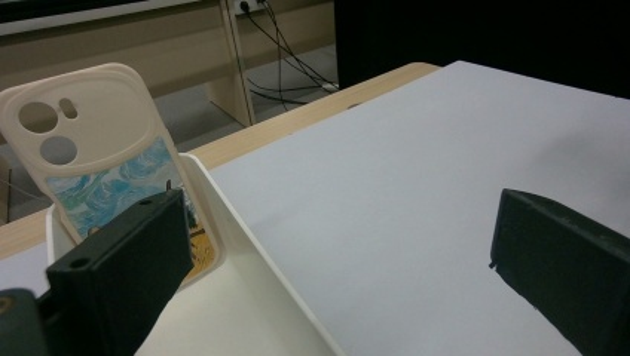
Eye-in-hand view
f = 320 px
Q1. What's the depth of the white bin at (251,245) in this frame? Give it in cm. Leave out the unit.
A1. 17.6

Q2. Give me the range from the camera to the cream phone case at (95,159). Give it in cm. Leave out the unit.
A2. 20.7

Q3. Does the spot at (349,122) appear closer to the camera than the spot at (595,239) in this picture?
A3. Nope

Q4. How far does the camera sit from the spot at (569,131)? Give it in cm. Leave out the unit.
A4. 40.7

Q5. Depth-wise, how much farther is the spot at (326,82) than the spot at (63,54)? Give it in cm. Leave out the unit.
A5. 93.1

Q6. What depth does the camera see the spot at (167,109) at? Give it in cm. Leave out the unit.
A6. 218.2

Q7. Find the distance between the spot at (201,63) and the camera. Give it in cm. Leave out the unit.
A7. 156.0

